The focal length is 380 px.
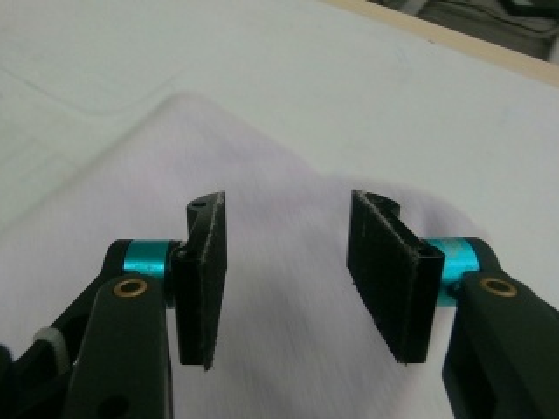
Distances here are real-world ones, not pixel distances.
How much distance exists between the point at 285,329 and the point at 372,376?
40 mm

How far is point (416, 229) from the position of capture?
20.6 centimetres

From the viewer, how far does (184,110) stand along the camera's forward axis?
24.0cm

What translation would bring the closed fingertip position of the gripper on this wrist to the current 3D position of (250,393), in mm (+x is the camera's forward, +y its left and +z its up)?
(36, 11, -66)

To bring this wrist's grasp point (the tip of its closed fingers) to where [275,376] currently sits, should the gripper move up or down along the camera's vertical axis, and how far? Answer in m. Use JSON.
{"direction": "down", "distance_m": 0.061}

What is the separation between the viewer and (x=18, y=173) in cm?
19.7

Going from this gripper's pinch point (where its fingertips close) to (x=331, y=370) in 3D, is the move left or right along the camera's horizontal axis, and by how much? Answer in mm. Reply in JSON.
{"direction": "right", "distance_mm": 21}

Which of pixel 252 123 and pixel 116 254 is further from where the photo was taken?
pixel 252 123

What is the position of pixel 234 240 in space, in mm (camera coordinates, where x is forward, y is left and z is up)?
(189, 23, -15)

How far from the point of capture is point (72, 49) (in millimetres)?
268

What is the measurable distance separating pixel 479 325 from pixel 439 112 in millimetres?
231

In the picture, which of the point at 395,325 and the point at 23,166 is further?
the point at 23,166

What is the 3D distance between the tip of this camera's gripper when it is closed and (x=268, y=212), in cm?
8.9

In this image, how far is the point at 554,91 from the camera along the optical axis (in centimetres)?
29.5

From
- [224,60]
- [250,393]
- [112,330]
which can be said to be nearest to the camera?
[112,330]

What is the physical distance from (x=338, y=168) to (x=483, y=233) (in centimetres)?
8.3

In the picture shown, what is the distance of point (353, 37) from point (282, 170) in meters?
0.161

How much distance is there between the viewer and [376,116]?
257 mm

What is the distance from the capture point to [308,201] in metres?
0.208

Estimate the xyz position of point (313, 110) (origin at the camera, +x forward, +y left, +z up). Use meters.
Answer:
(0.253, -0.022, 0.065)

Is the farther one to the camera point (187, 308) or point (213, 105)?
point (213, 105)

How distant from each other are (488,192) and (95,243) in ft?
0.709

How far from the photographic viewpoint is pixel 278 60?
28.5 cm

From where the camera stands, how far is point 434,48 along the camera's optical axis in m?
0.316

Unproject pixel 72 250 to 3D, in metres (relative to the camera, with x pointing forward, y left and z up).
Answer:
(0.175, 0.100, -0.020)

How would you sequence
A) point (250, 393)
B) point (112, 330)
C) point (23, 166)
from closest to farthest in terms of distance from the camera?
point (112, 330), point (250, 393), point (23, 166)

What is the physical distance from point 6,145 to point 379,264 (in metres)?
0.223
